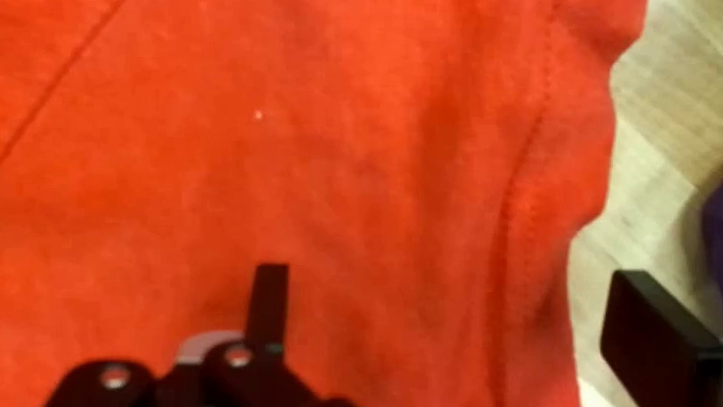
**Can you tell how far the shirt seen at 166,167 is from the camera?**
Approx. 16.3 cm

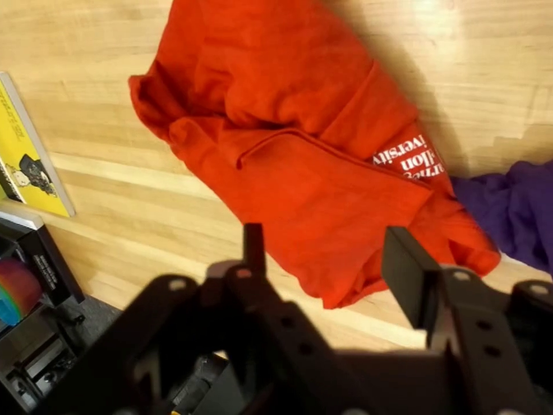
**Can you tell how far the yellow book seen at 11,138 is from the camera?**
Approx. 60.4 cm

